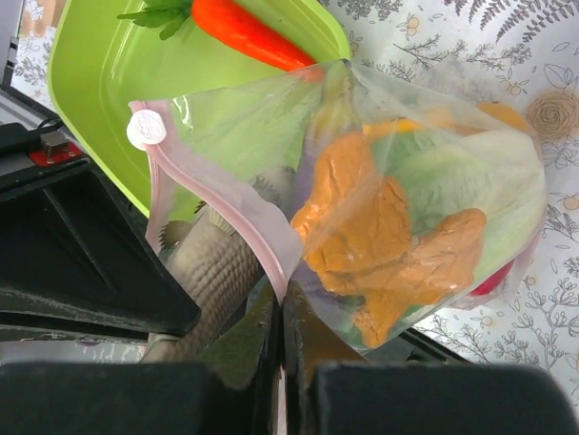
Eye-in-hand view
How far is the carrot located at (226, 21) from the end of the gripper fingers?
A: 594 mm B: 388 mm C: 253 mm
B
